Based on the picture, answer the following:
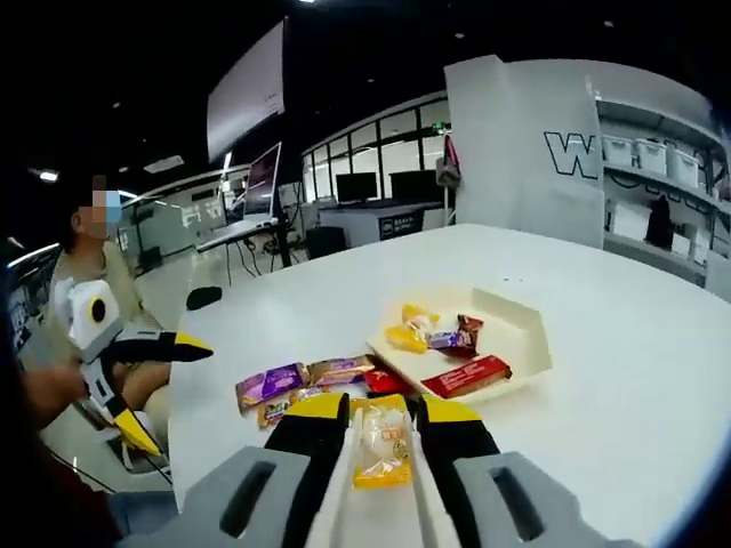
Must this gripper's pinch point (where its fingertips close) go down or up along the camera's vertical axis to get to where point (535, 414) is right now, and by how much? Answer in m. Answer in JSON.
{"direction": "down", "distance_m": 0.063}

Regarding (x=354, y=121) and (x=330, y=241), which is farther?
(x=354, y=121)

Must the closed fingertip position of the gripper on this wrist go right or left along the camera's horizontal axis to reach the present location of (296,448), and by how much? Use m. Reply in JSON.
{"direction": "left", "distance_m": 0.037}

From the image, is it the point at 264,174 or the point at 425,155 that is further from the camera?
the point at 425,155

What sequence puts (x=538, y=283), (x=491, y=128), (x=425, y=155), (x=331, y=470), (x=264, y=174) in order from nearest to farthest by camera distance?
(x=331, y=470)
(x=538, y=283)
(x=264, y=174)
(x=491, y=128)
(x=425, y=155)

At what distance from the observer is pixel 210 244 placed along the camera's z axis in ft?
1.763

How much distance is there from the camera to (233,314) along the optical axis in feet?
1.317

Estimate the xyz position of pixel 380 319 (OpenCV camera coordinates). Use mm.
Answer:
(2, 47, 357)

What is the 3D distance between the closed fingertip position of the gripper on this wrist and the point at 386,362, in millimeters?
105

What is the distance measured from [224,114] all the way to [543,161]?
2.624m

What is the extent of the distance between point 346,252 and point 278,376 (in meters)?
0.546

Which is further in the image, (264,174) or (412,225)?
(412,225)

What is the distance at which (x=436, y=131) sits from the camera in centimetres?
306.8

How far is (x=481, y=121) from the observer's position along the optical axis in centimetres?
200.0

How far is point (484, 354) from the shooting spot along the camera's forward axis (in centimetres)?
25.3

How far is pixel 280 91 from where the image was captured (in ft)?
1.394

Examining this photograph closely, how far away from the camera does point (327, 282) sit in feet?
1.680

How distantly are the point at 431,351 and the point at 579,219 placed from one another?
248.1 cm

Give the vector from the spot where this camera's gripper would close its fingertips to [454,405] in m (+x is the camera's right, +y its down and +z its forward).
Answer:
(0.020, -0.006, -0.038)

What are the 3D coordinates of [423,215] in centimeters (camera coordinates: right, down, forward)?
(46.3, -77.3, 247.3)

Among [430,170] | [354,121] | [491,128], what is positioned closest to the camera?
[491,128]

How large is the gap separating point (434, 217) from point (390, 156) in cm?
206.8

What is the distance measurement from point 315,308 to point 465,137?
270.1 centimetres

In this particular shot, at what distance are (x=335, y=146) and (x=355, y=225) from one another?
132.73 inches

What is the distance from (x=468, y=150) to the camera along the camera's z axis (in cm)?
223.4

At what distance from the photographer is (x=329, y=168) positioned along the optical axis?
15.849 ft

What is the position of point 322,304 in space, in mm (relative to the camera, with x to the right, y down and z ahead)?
(-101, 30, 419)
